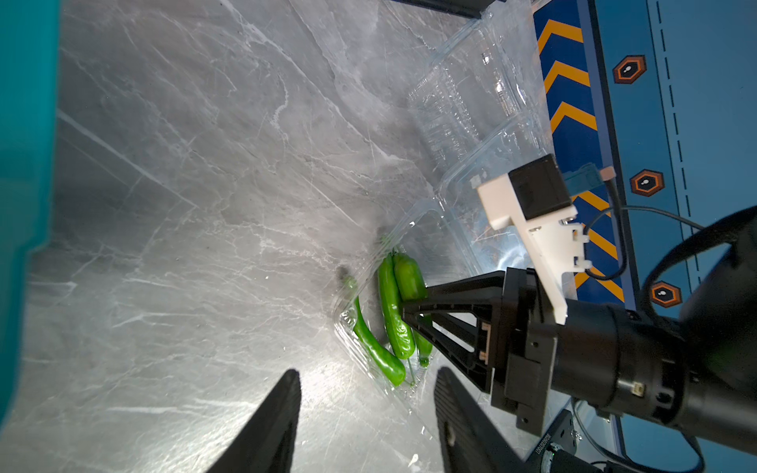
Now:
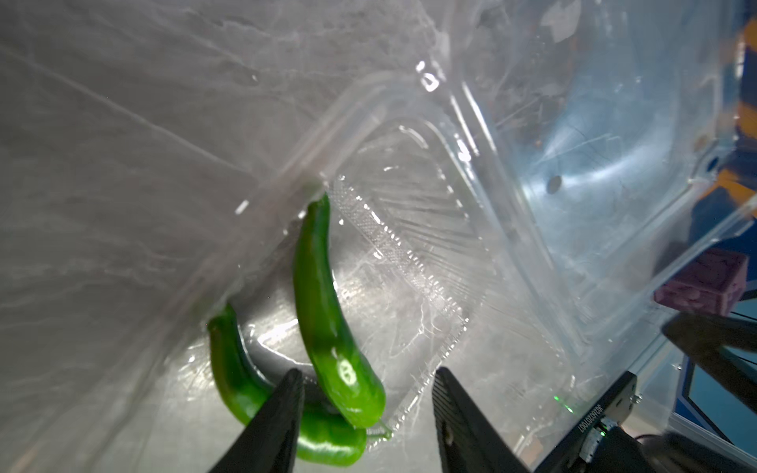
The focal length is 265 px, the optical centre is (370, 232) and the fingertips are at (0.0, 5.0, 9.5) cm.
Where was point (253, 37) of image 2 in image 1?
[368, 180]
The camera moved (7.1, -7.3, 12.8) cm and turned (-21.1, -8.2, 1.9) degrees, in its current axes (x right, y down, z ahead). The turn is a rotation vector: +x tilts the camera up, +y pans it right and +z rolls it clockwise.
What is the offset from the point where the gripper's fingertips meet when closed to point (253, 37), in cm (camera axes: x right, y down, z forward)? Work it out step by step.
Same point in image 1: (368, 180)
Lens distortion: small
Corrected for the turn = (368, 180) rotated by (21.1, 8.2, -1.9) degrees = (406, 63)
Shift in x = 406 − 253 = 153 px
Pixels from centre = 406 − 370 = 36 px
Depth = (focal length × move right − pixels from centre × move ahead) / shift = (265 × 7.1 − 36 × 12.8) / 153 = (1881.5 − 460.8) / 153 = 1420.7 / 153 = 9.3 cm
Right of the camera ≈ -4.1 cm
Down from the camera ≈ -6.4 cm
From the fingertips = (right, down, depth) − fingertips = (-4.1, -6.4, 9.3) − (0.0, 5.0, 9.5) = (-4.1, -11.4, -0.2) cm
If I closed now, would that point be between the fingertips? no
